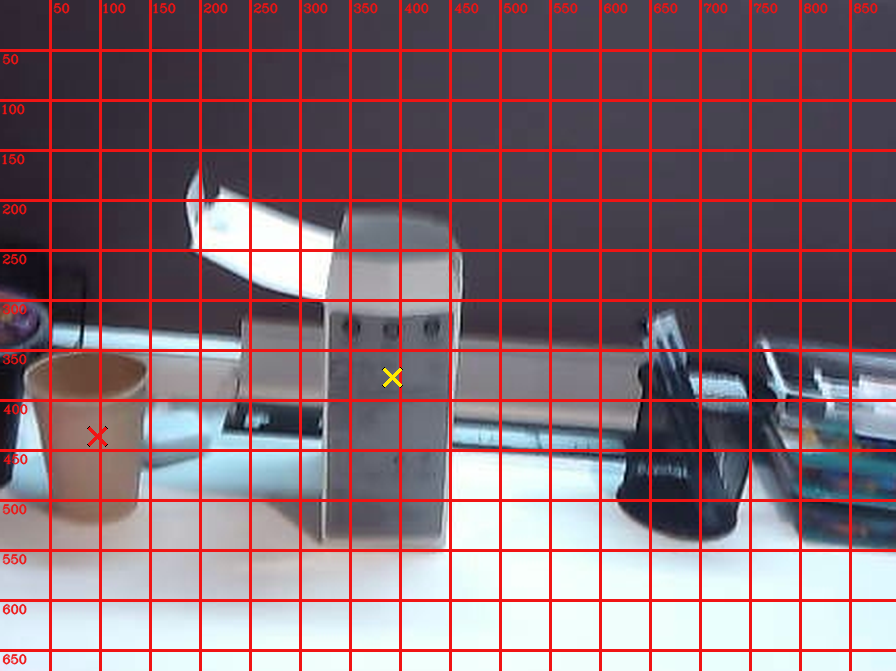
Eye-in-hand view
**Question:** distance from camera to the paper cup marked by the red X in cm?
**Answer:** 56.3 cm

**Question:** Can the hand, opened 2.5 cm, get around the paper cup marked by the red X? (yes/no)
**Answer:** no

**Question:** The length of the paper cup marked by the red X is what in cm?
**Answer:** 11.0 cm

